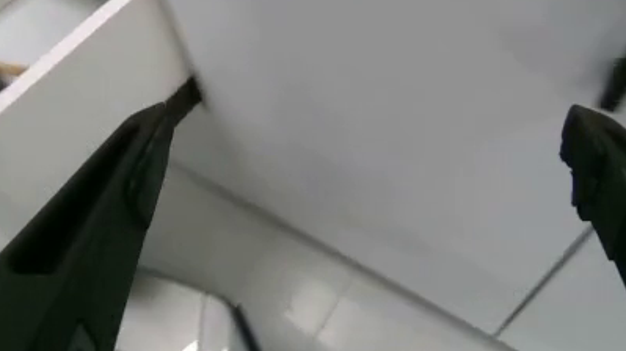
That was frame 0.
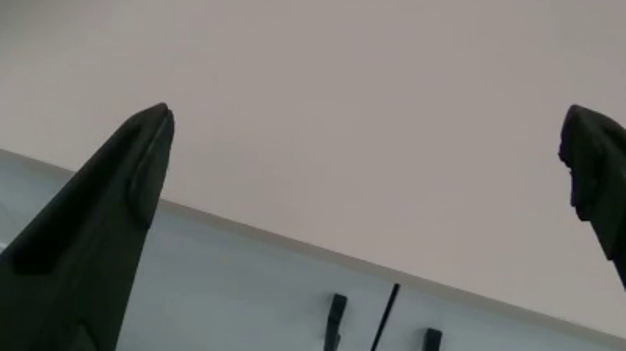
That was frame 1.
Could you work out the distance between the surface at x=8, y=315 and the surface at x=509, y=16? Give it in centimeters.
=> 55.3 centimetres
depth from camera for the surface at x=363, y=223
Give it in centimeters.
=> 35.9 centimetres
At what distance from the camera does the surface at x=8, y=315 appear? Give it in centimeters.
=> 7.0 centimetres
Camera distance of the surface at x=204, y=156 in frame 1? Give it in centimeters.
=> 38.6 centimetres
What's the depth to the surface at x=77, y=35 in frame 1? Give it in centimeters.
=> 46.7 centimetres
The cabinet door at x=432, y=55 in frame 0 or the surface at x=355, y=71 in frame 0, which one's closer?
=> the cabinet door at x=432, y=55 in frame 0
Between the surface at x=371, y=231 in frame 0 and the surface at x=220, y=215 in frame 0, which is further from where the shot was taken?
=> the surface at x=220, y=215 in frame 0
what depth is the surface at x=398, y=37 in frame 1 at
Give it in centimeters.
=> 49.0 centimetres
